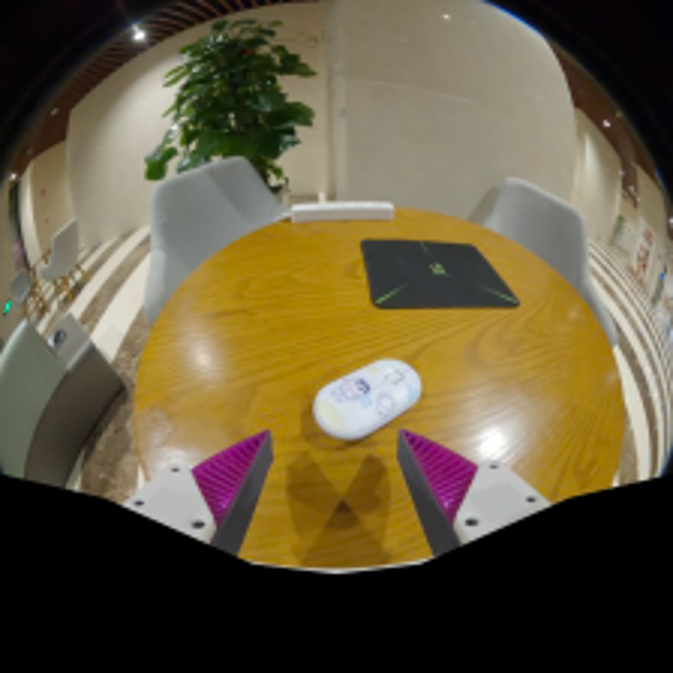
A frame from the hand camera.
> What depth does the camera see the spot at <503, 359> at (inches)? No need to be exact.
Approximately 11 inches
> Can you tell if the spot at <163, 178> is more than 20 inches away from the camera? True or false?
True
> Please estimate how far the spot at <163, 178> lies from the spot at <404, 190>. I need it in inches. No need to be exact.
Approximately 58 inches
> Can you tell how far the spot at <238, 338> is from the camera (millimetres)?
Approximately 309 millimetres
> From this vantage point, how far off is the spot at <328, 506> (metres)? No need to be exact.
Approximately 0.18 metres
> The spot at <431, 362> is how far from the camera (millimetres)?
Approximately 278 millimetres
